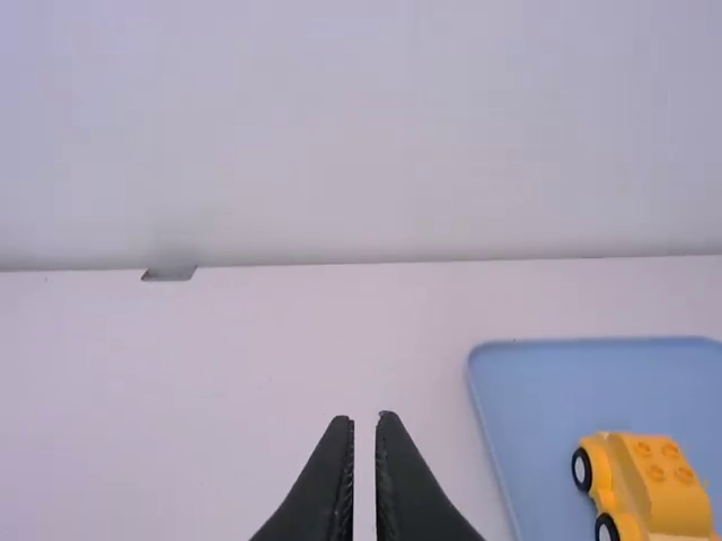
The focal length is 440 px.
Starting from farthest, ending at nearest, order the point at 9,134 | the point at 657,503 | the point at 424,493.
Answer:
the point at 9,134
the point at 657,503
the point at 424,493

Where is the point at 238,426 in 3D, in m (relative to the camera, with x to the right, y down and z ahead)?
(-0.105, 0.128, 0.372)

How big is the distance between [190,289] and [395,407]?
1.000ft

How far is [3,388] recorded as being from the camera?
40.8 centimetres

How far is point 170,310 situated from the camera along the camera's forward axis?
0.509 meters

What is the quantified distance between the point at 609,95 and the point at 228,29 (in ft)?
1.409

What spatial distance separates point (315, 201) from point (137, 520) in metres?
0.385

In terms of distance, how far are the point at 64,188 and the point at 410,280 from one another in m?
0.450

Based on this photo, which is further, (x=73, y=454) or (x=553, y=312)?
(x=553, y=312)

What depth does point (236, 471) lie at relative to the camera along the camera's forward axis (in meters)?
0.337

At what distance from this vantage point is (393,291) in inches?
21.29

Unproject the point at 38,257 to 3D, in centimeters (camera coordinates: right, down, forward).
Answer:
(-44.6, -2.5, 60.4)

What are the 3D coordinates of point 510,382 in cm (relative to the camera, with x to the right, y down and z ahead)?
(13.7, 9.9, 40.8)

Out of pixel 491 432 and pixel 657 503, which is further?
pixel 491 432

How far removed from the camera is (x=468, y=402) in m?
0.392

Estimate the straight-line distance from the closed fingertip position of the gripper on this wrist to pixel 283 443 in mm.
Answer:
289

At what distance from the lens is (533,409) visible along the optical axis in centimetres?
38.1

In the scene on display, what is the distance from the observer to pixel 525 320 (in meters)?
0.488

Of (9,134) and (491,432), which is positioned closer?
(491,432)

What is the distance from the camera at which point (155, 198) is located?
0.561 m

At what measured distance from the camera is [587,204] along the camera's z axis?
0.576 meters

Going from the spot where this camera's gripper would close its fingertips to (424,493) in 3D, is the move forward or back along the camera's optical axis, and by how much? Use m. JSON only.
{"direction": "back", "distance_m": 0.033}

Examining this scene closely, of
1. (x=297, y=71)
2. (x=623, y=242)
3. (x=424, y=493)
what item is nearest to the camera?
(x=424, y=493)

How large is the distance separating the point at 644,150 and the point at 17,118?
2.448 ft

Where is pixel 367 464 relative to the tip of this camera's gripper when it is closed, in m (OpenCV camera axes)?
(0.003, 0.111, 0.245)

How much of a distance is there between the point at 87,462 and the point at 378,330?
0.282 metres

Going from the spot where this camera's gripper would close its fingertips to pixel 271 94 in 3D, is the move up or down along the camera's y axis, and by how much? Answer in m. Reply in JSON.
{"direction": "up", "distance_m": 0.240}
